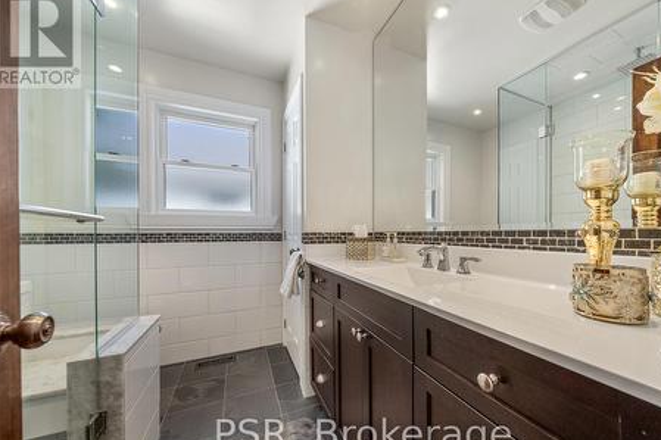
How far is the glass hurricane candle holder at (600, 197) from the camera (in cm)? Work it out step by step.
Endpoints: (602, 132), (602, 268)
Physical span ≈ 29.9 cm
Apparent span = 268 - 132 = 136 px
Focal length ≈ 280 px
Depth = focal length · physical span / apparent span = 280 · 29.9 / 136 = 61.6 cm
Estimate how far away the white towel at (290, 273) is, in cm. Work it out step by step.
Endpoints: (299, 249), (287, 298)
Physical span ≈ 30.9 cm
Apparent span = √((299 - 287)² + (298 - 249)²) = 50 px
Depth = focal length · physical span / apparent span = 280 · 30.9 / 50 = 173.0 cm
